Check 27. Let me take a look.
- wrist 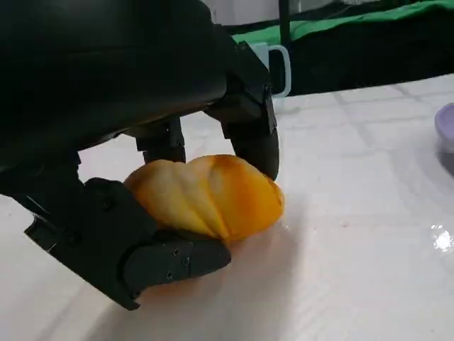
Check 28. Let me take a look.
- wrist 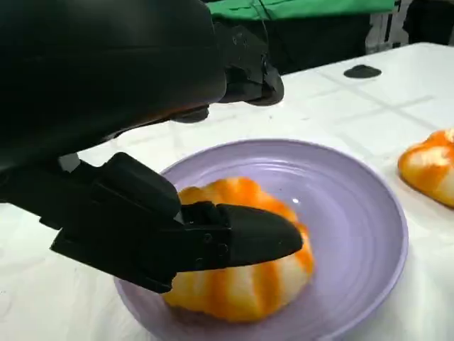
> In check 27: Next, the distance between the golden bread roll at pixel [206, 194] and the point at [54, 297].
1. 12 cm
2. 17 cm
1
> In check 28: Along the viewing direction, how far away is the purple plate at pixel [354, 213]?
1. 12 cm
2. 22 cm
2
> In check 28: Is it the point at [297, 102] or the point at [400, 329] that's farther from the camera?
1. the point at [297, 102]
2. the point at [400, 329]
1
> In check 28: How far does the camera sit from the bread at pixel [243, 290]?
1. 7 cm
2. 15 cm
2
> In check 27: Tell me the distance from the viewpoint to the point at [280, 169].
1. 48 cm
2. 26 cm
2
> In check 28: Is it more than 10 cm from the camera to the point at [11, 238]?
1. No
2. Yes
2
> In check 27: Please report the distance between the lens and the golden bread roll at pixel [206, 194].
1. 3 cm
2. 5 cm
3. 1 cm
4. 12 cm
4
